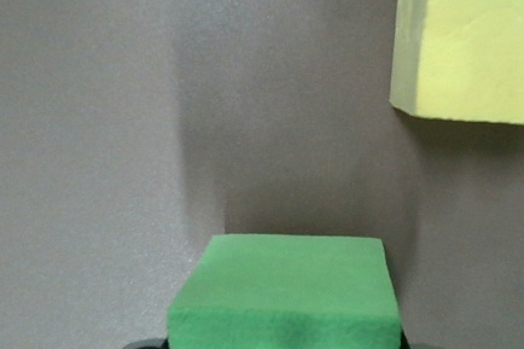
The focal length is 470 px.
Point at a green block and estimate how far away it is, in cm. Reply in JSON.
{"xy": [285, 329], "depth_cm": 11.2}
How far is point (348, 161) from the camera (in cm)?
17.4
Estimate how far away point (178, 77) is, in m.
0.17
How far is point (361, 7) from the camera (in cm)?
16.7
